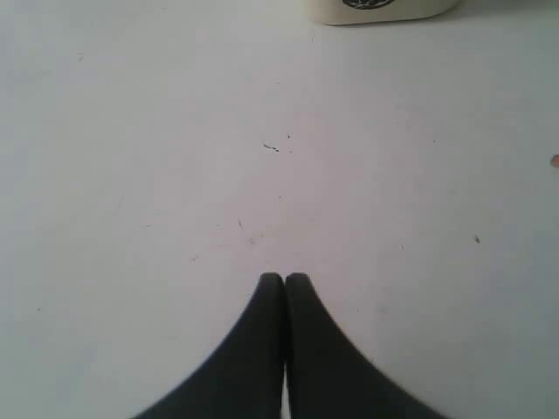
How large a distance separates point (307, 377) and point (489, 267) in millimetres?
190

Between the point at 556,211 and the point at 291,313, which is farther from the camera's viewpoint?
the point at 556,211

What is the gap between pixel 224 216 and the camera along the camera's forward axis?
275 mm

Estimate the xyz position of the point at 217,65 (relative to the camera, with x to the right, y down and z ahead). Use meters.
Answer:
(-0.056, -0.113, 0.393)

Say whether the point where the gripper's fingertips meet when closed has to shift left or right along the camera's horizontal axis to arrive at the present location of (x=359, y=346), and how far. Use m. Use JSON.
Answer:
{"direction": "right", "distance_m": 0.038}

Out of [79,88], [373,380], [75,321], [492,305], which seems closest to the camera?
[373,380]

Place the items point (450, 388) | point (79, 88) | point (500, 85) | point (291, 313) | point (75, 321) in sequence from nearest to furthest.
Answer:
point (291, 313)
point (450, 388)
point (75, 321)
point (500, 85)
point (79, 88)

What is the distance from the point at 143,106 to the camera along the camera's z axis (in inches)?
14.39

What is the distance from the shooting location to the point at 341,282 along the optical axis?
23.3cm

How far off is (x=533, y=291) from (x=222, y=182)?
191mm

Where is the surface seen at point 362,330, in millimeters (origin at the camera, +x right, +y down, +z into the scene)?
(42, 70, 214)

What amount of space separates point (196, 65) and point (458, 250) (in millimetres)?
281

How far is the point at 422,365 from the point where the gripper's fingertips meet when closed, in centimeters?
11.4

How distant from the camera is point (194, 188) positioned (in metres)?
0.294

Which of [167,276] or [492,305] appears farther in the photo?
[167,276]

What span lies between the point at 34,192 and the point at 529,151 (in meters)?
0.339

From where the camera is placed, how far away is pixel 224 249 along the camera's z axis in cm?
25.8

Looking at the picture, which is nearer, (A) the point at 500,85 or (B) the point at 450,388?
(B) the point at 450,388

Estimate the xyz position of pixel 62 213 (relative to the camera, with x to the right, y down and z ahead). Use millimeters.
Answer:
(-147, 16, 296)

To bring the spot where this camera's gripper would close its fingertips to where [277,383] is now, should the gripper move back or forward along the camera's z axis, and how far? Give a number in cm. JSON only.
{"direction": "back", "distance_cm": 4.8}

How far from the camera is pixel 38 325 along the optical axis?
0.242 meters

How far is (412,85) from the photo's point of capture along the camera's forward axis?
33.5 cm

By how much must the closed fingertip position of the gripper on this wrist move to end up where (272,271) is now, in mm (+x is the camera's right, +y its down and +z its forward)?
(-5, 14, 123)

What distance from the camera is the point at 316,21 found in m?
0.410

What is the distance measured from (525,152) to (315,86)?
6.26 inches

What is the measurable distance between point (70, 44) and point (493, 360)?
18.48 inches

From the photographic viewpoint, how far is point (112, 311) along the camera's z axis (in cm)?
24.1
